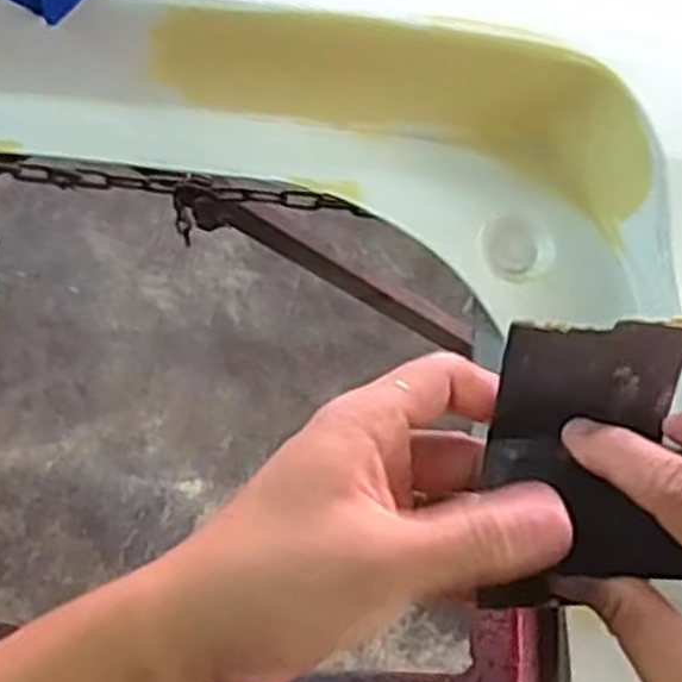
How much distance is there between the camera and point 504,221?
515 millimetres

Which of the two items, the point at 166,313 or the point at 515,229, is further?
the point at 166,313

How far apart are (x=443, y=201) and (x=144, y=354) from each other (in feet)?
3.61

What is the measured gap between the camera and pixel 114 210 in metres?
1.56

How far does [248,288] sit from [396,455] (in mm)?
1256

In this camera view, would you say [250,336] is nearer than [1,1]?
No

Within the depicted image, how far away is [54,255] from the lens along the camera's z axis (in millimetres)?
1599

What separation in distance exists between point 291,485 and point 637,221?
0.28m

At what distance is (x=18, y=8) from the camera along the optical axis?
44.8 centimetres

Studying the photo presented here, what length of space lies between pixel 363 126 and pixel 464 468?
0.787ft

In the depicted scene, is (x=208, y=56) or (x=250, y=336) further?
(x=250, y=336)

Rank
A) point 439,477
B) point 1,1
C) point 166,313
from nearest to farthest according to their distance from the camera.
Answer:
1. point 439,477
2. point 1,1
3. point 166,313

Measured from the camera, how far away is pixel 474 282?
0.50 m

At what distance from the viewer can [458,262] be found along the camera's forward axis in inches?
19.81

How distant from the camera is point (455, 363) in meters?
0.34

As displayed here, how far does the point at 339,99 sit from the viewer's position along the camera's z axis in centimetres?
50.9

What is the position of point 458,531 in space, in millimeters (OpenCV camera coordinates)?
(37, 60, 297)

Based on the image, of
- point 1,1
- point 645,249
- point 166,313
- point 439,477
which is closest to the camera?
point 439,477

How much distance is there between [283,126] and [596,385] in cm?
23.8

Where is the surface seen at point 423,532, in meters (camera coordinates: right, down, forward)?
(0.025, 0.060, 0.296)

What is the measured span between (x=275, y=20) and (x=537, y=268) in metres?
0.20

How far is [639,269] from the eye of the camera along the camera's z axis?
1.655 feet

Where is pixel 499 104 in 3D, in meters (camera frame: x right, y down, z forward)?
(0.086, -0.131, 0.508)
